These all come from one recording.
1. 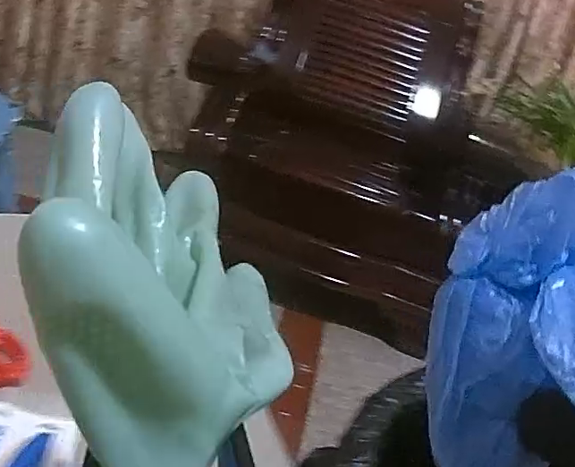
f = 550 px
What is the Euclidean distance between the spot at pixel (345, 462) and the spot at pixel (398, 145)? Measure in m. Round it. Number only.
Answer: 1.6
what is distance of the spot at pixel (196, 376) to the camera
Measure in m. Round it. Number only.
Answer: 0.1
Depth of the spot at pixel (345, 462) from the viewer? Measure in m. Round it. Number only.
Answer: 0.3
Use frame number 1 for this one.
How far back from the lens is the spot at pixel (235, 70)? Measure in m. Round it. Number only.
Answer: 1.3
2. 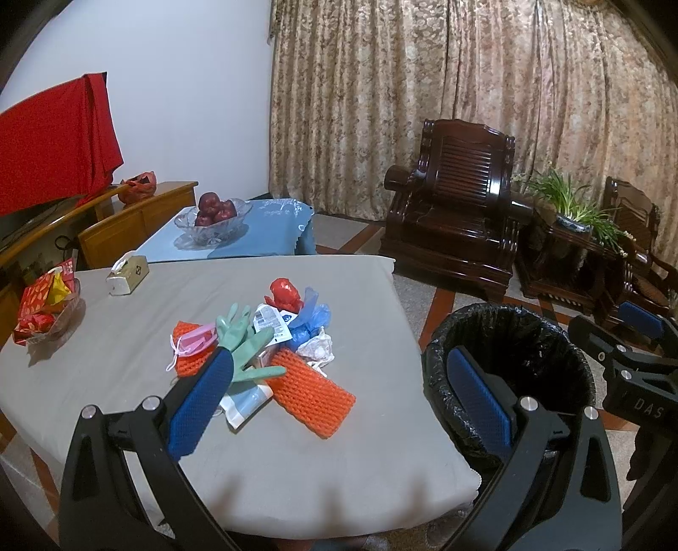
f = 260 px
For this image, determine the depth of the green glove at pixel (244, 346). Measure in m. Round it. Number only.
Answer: 0.3
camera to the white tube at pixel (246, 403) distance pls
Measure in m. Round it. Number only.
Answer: 0.3
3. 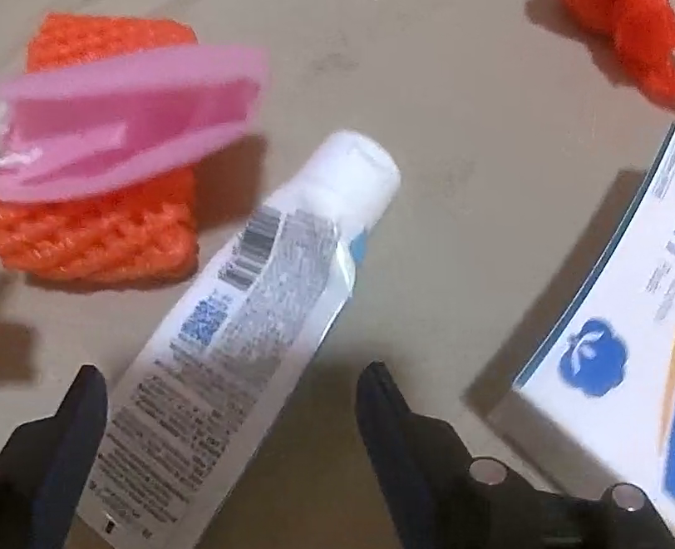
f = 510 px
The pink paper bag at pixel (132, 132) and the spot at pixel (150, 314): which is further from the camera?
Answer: spot at pixel (150, 314)
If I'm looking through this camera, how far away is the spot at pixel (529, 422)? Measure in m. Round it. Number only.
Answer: 0.1
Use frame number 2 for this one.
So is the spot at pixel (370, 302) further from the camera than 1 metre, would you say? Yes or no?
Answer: No
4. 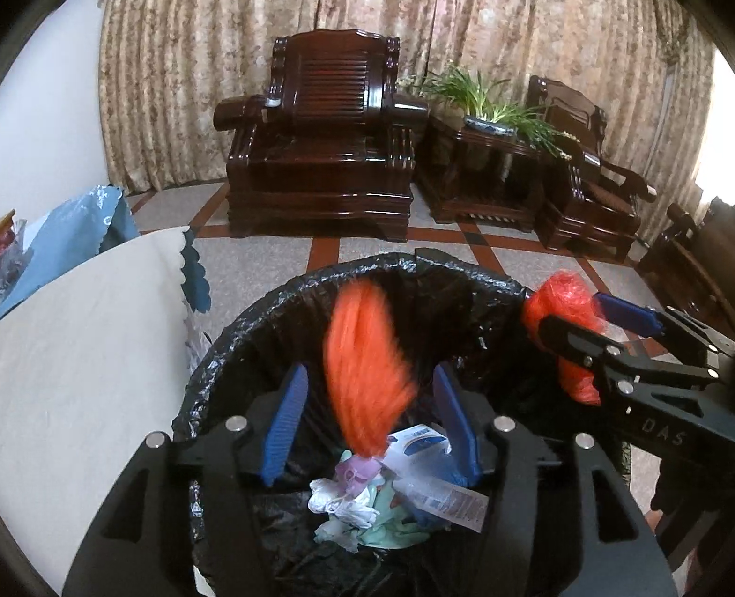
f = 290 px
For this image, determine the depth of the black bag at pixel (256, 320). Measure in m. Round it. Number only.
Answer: 0.2
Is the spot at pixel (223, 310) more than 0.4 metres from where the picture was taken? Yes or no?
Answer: Yes
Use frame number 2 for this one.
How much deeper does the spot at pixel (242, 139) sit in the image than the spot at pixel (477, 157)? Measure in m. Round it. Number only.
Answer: 0.5
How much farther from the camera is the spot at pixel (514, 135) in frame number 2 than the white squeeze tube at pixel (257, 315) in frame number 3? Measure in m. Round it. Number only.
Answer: 1.3
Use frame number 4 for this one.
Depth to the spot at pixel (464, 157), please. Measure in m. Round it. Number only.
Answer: 1.2
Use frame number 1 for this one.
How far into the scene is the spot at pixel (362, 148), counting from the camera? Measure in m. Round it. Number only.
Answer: 1.8
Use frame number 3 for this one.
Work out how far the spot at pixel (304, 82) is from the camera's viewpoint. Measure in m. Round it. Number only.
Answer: 0.2
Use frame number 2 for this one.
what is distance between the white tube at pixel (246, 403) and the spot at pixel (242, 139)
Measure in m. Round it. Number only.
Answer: 2.4
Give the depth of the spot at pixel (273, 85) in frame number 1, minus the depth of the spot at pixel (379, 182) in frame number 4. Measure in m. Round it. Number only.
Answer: 0.7
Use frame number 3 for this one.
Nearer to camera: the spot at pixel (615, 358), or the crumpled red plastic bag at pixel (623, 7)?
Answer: spot at pixel (615, 358)
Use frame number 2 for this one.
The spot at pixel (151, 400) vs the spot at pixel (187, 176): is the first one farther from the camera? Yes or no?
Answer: No
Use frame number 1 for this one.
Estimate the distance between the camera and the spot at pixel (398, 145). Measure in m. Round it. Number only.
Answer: 1.8
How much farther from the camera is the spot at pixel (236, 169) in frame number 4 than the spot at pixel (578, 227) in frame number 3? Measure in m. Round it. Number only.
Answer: 0.9
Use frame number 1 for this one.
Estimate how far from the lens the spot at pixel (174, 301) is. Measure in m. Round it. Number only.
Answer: 0.1
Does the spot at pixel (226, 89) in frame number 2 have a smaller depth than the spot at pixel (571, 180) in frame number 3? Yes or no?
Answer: No
